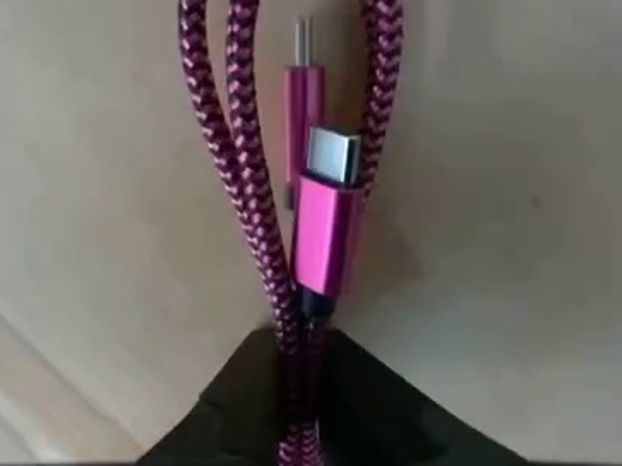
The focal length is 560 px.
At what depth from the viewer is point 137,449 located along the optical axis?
0.121m

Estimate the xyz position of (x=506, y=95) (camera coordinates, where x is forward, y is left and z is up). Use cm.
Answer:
(9.9, -3.3, 2.3)

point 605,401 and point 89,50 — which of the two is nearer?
point 89,50

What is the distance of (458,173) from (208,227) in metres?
0.047

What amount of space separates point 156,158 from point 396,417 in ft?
0.197

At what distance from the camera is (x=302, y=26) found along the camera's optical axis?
9.2 centimetres

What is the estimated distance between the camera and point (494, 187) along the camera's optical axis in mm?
104

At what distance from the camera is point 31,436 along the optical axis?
0.118 metres

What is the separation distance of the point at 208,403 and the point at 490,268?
0.064 metres

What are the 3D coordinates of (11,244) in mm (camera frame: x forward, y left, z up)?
(102, 58, -2)

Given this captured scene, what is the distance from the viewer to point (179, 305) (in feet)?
0.357

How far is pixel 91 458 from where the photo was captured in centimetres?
12.2

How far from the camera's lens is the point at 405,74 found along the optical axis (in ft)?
0.316

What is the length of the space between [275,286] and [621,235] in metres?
0.067

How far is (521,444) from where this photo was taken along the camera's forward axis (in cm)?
12.7

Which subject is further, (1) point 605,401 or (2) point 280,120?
(1) point 605,401
